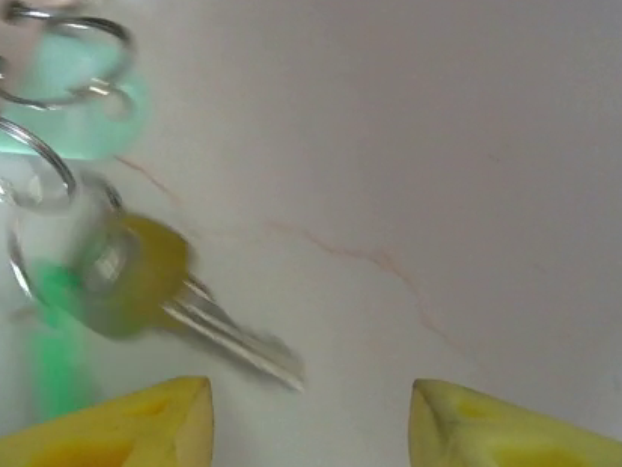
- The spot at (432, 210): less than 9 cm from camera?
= No
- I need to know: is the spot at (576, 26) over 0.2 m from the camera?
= No
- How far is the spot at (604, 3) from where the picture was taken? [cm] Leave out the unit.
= 15.1
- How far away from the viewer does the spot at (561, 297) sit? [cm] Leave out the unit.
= 15.9
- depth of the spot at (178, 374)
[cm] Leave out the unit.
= 12.4
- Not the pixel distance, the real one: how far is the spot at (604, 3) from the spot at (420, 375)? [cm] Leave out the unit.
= 10.7
